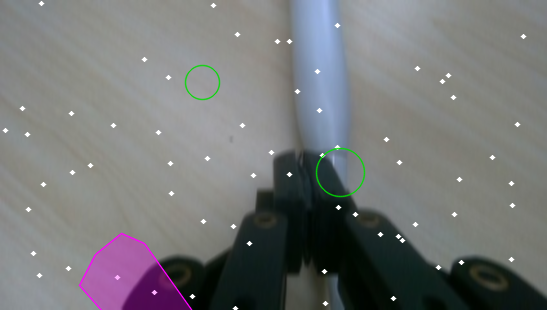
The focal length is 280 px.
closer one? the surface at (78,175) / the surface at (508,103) the surface at (78,175)
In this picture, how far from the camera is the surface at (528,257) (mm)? 124 mm
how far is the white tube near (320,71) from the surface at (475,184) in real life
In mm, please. 92 mm
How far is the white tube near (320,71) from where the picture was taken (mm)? 133 mm
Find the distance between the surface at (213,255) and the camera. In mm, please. 115 mm
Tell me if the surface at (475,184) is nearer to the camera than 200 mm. yes
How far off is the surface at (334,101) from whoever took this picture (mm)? 130 mm
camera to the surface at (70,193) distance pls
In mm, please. 119 mm
